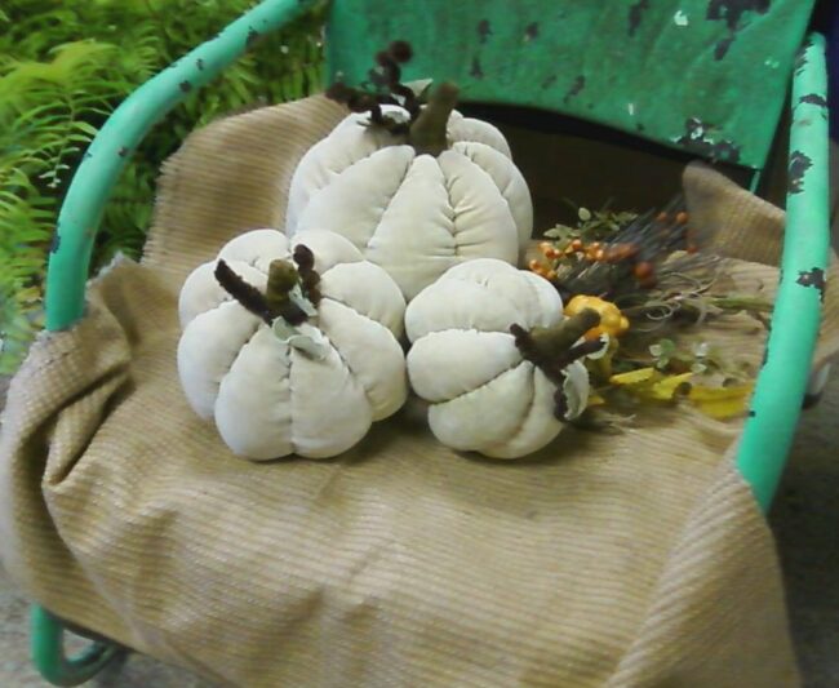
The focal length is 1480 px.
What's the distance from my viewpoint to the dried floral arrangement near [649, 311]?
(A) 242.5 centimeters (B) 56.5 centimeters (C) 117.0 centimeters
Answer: C
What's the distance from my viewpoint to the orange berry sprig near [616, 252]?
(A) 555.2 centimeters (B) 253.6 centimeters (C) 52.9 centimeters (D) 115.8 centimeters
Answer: D
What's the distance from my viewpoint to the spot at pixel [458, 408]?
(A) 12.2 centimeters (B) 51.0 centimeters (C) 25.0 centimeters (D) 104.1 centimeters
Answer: D
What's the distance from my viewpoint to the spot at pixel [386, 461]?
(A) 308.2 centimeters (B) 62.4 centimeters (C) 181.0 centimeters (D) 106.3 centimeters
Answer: D
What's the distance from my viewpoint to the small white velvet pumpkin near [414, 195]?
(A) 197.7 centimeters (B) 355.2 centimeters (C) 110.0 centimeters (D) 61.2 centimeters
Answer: C
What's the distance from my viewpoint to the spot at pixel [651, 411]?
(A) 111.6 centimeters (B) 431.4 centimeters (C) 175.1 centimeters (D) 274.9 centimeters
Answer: A
